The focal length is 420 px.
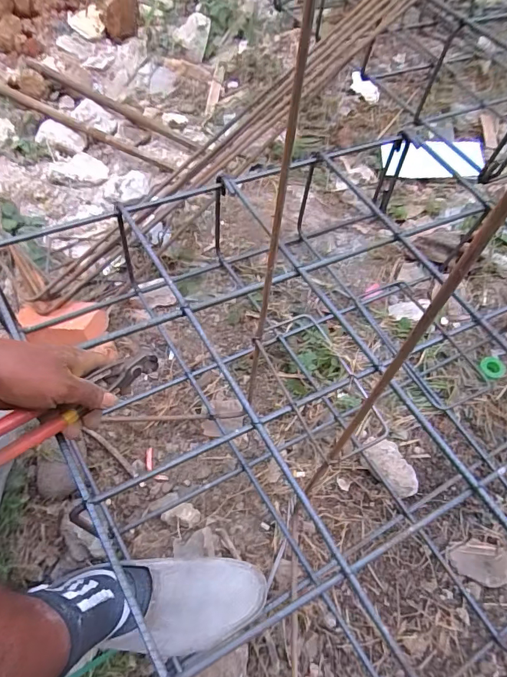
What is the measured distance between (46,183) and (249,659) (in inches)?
40.22

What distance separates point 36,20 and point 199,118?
55.9 cm

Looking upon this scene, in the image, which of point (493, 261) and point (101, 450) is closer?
point (101, 450)

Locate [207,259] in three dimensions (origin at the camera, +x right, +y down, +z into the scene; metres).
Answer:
(-0.092, -0.146, 0.878)

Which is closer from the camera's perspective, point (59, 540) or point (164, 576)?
point (164, 576)

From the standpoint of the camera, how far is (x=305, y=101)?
111.4cm

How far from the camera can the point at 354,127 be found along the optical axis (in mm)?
1123

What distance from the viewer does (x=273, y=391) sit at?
74.5 cm

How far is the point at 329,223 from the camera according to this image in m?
0.952

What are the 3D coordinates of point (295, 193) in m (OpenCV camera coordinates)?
(0.094, -0.306, 0.991)

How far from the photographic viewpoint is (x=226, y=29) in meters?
1.297

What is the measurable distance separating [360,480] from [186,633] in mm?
344

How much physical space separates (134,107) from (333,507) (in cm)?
104.4

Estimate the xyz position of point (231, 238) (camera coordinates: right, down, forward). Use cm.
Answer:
(-4.6, -19.5, 92.5)

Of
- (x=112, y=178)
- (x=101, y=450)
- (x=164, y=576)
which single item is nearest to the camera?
(x=164, y=576)

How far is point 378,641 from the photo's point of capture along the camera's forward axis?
1.790 feet

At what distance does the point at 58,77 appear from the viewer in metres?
1.127

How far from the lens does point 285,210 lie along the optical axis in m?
0.970

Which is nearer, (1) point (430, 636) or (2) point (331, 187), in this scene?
(1) point (430, 636)

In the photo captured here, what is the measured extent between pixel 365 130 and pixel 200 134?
408mm

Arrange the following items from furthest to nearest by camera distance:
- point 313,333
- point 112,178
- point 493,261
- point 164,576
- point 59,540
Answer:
1. point 112,178
2. point 493,261
3. point 313,333
4. point 59,540
5. point 164,576

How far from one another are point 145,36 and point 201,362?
104.9 cm

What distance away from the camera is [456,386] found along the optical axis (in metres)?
0.759
